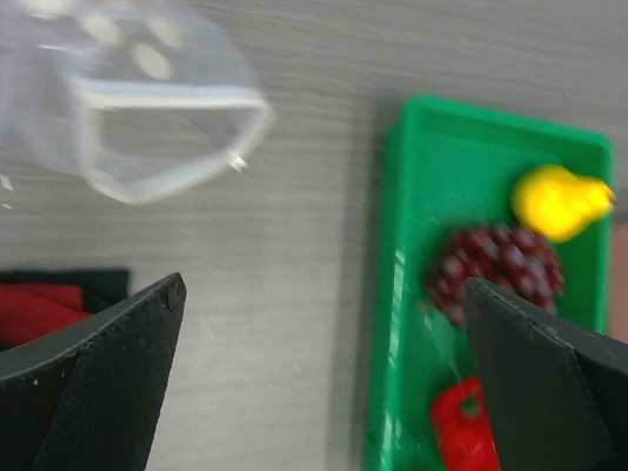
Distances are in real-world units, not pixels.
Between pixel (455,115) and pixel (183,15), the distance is 0.250 m.
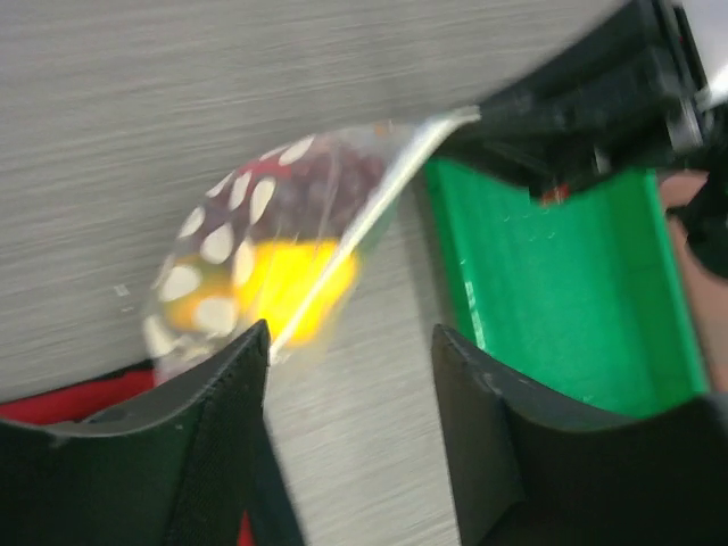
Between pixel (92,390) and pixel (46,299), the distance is 0.092 m.
